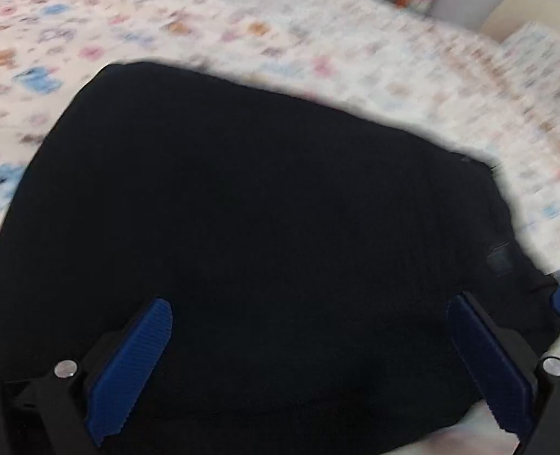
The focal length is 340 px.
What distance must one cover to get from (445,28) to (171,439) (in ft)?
4.43

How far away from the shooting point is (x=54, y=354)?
0.10 metres

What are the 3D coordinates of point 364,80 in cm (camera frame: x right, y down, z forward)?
(11.0, -19.5, 40.7)

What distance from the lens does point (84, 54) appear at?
0.800ft

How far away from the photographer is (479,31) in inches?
47.72

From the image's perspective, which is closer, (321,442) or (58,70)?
(321,442)

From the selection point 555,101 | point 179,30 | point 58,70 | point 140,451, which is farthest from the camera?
point 555,101

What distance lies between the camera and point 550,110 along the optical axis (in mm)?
752

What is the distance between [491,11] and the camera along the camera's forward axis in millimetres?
1223

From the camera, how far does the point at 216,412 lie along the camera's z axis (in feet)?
0.38

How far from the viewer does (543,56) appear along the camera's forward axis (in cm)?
79.1

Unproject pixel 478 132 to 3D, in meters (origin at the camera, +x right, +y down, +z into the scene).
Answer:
(0.327, -0.155, 0.471)

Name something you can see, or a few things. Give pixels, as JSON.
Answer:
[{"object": "black pants", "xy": [252, 262]}]

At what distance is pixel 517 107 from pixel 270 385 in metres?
1.00

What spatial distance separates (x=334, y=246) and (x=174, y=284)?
0.07m

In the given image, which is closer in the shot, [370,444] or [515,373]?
[515,373]

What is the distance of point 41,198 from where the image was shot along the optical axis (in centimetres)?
11.5

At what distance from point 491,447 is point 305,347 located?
130 millimetres
